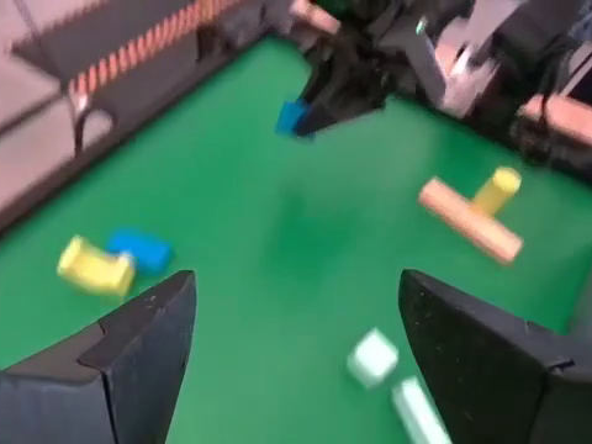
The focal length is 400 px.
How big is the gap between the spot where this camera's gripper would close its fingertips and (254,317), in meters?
0.287

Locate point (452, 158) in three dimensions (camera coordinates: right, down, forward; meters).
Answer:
(0.206, -0.084, 0.551)

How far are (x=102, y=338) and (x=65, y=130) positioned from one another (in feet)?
5.984

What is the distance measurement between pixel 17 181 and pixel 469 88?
60.06 inches

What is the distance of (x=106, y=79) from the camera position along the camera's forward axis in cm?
178.4

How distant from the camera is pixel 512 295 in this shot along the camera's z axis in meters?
0.445

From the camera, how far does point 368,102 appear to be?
34.8 centimetres

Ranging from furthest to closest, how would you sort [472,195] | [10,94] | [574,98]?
1. [10,94]
2. [574,98]
3. [472,195]

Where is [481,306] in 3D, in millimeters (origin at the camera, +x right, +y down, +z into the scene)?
(38, 17, 85)

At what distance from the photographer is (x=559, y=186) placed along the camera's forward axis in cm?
54.8

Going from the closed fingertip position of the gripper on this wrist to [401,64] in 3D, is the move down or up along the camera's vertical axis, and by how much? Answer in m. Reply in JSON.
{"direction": "up", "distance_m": 0.138}

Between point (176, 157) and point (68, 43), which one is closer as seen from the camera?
point (176, 157)

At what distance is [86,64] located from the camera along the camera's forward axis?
1829 millimetres

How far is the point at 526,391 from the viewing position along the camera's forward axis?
0.214ft

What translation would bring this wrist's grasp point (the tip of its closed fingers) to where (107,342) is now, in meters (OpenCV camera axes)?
(-0.032, 0.000, -0.046)

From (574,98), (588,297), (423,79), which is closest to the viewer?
(423,79)

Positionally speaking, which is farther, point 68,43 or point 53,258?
point 68,43

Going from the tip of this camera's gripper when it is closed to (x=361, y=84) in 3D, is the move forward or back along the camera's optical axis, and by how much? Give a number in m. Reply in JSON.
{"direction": "forward", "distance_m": 0.221}

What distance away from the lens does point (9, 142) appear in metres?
1.505

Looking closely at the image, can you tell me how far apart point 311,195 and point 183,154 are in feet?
0.545

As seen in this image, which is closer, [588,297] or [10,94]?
[588,297]

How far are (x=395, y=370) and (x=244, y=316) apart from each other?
0.149 metres

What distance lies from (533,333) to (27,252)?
1.446 feet

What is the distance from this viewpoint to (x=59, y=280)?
1.217ft

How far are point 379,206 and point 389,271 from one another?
87mm

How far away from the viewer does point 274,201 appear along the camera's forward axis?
1.530 ft

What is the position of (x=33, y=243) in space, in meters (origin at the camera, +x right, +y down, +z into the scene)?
(-0.271, 0.022, 0.388)
